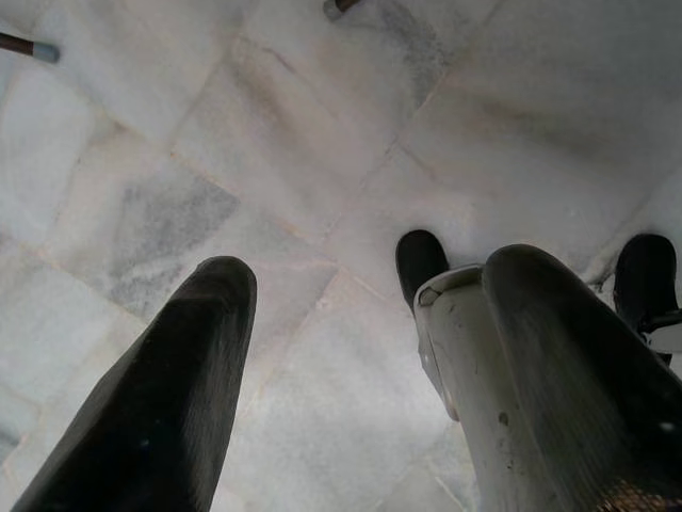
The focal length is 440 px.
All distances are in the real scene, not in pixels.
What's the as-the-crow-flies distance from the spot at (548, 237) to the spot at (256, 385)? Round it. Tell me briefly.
I'd say 48 cm.
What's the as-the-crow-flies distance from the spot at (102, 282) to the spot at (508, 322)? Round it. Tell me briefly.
I'd say 73 cm.
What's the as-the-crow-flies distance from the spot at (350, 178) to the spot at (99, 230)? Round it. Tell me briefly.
I'd say 40 cm.
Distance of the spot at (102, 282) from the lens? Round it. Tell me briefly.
Close to 69 cm.
